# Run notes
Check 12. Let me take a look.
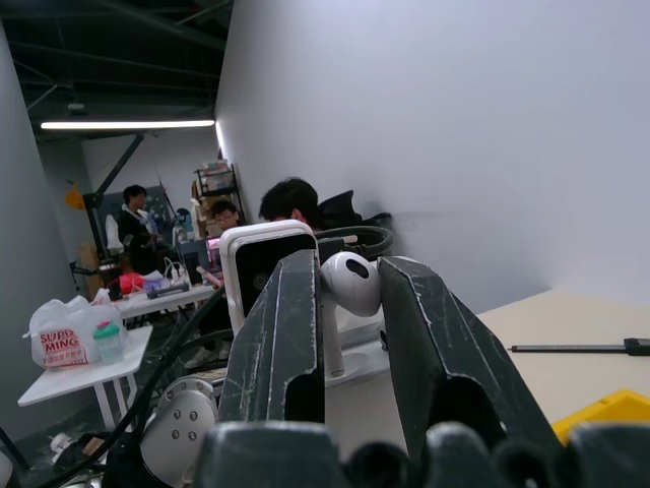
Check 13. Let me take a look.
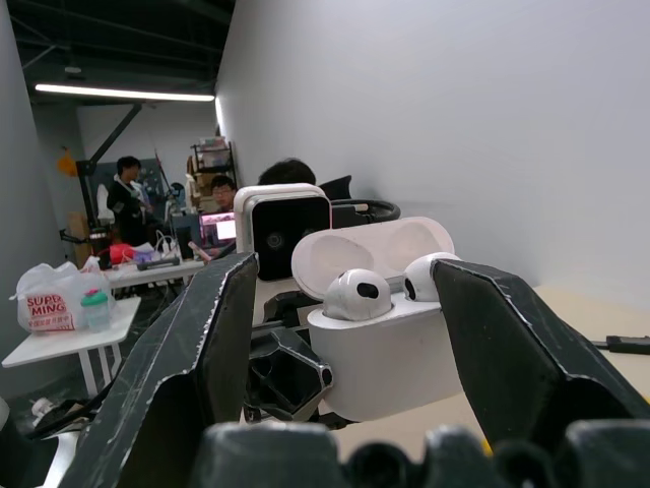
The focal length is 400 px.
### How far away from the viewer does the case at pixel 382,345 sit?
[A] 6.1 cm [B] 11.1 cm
B

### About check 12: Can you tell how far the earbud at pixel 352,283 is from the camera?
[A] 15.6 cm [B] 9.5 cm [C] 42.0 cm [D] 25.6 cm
B

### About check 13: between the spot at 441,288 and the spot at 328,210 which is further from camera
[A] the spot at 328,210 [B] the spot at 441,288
A

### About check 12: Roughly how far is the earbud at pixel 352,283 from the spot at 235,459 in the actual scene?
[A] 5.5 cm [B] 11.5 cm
A

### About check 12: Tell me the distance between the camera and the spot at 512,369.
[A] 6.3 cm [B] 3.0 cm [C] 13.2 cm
A

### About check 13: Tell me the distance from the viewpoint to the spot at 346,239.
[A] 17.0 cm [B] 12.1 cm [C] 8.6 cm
A

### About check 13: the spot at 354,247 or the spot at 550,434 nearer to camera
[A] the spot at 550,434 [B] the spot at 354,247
A

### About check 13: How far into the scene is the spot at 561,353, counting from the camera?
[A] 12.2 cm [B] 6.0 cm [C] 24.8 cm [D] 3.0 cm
B

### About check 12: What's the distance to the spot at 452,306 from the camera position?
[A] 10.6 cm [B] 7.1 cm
B

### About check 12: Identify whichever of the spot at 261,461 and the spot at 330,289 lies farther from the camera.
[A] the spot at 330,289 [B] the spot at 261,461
A

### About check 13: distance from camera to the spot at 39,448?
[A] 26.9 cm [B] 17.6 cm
A

